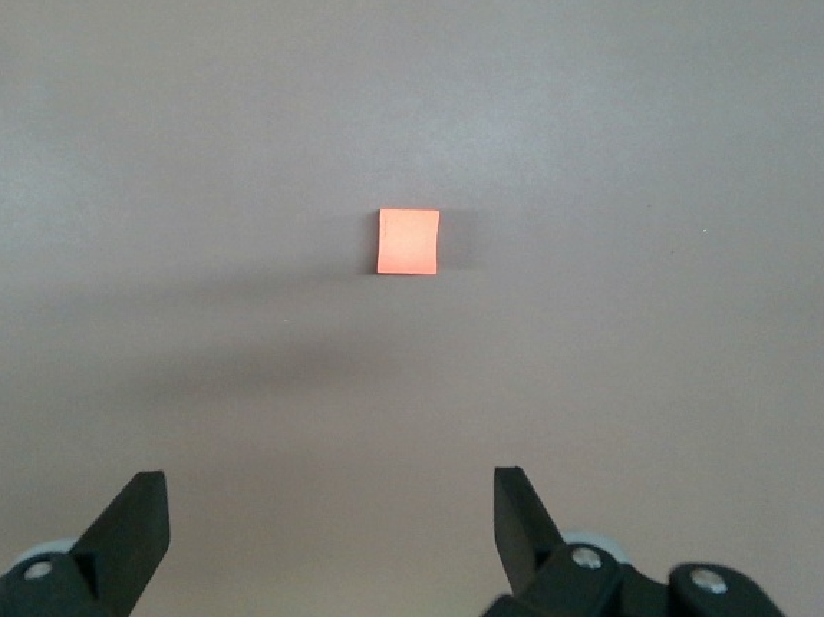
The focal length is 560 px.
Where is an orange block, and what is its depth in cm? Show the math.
Position in the image: (408, 244)
Edges: (407, 273), (409, 210)
Size in the image = √((409 - 407)² + (273 - 210)²) = 63 px
Physical size ≈ 6.3 cm
Distance = focal length × physical size / size in the image = 560 × 6.3 / 63 = 56.0 cm
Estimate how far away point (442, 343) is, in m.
0.62
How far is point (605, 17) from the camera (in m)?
0.57
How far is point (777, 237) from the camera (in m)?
0.59
